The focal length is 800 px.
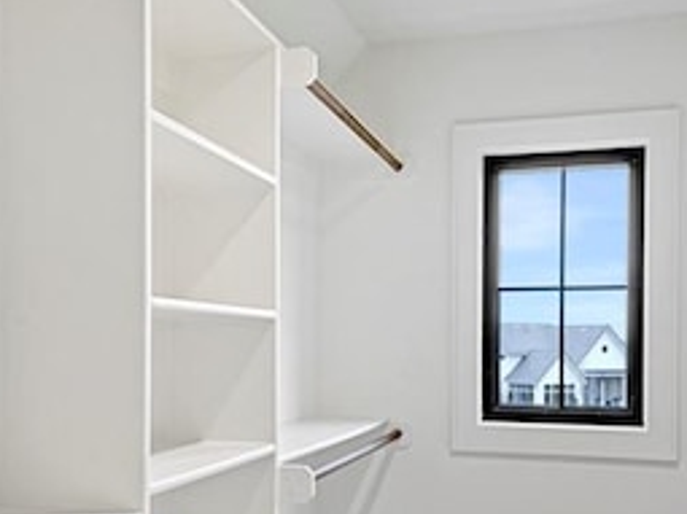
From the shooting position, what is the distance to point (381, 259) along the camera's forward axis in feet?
9.49

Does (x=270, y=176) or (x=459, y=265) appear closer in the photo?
(x=270, y=176)

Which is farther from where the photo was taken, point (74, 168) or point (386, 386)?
point (386, 386)

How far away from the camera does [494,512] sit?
2.68 m

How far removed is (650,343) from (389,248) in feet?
3.13

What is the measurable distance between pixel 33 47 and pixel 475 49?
180cm

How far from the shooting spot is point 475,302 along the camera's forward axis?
2788mm

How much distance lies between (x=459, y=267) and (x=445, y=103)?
0.58 metres

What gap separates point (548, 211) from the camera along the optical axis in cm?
284

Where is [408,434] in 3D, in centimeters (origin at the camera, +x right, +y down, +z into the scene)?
(23, 64, 280)

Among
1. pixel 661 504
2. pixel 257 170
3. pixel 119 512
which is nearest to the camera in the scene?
pixel 119 512

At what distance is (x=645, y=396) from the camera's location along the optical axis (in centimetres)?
260

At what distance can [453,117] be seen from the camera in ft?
9.43

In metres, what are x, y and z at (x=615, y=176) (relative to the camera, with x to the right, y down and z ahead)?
(0.94, -0.27, 2.77)

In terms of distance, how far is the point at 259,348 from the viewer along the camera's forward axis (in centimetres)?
180

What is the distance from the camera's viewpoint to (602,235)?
9.09ft

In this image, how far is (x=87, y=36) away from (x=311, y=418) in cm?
178

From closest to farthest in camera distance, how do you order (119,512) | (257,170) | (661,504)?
(119,512) → (257,170) → (661,504)

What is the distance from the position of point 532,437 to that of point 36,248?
1862 millimetres

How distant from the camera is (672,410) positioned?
255 cm

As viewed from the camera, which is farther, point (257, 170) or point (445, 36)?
point (445, 36)

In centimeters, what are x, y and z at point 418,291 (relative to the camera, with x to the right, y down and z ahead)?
(27, 13, 284)

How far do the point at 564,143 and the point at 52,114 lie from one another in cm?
185
